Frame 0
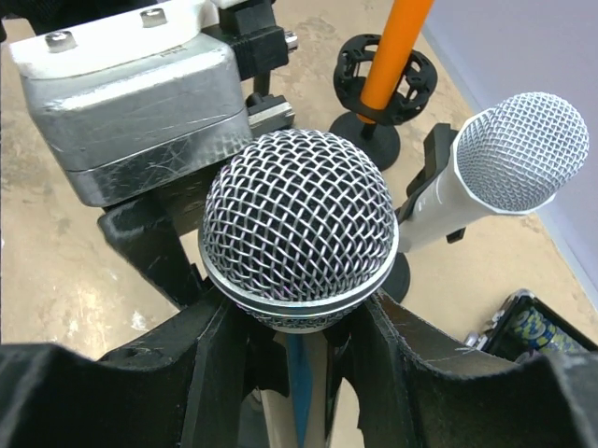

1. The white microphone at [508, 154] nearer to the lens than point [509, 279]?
yes
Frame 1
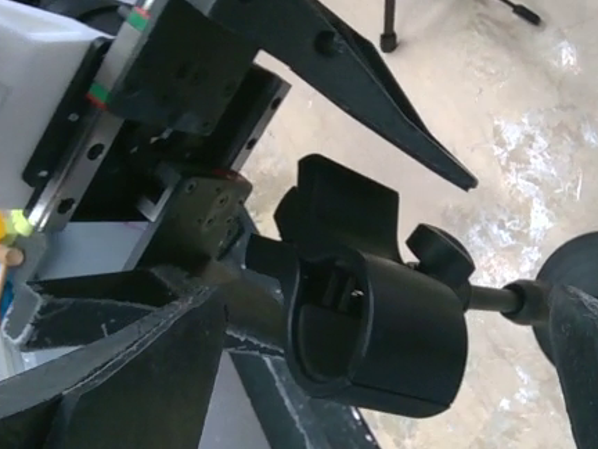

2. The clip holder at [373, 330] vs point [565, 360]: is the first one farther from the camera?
yes
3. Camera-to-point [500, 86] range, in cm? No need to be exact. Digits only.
48
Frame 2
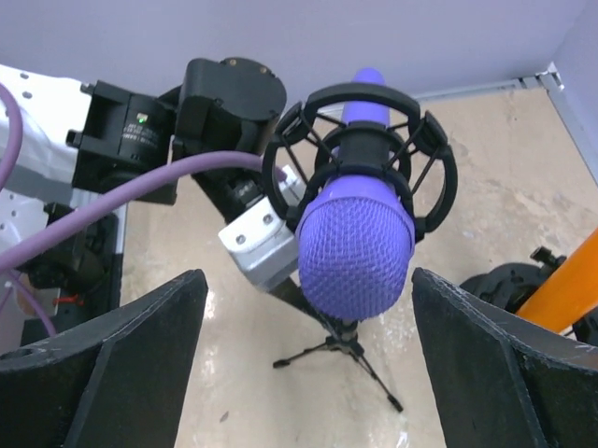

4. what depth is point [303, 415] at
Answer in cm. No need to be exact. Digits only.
48
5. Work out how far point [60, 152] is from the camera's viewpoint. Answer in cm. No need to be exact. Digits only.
28
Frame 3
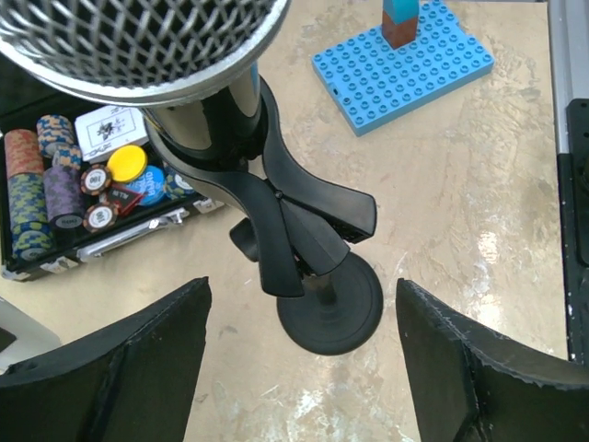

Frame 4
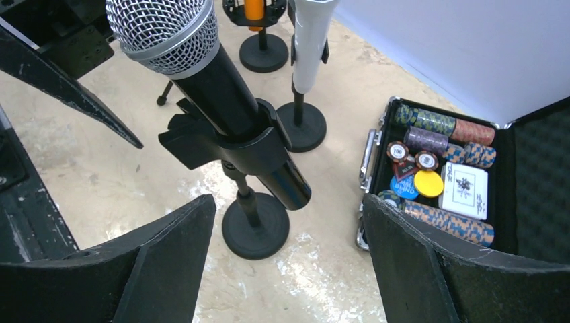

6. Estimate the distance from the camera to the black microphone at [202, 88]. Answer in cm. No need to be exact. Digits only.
17
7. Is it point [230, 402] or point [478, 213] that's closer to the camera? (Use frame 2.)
point [230, 402]
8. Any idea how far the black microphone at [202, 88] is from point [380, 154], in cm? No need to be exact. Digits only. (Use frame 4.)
39
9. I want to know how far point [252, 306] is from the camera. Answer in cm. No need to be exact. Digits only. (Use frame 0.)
9
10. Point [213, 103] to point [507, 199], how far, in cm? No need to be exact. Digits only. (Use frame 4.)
50
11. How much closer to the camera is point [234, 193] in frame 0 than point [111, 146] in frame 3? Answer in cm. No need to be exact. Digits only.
41
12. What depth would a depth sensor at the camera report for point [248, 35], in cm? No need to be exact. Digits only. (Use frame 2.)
60
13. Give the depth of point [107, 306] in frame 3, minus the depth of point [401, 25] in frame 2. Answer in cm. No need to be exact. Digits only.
-15
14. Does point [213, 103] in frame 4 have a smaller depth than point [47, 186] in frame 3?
yes
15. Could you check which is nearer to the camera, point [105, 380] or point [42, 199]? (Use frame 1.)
point [105, 380]
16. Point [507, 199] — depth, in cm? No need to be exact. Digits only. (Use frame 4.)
47
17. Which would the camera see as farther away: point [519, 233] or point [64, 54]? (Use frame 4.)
point [519, 233]
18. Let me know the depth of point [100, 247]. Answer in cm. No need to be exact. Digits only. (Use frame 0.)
49
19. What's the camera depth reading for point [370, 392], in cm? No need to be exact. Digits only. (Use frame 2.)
48
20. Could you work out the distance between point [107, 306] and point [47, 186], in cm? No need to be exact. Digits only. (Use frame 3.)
16
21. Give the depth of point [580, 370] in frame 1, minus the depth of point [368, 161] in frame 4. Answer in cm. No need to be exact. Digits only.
-35
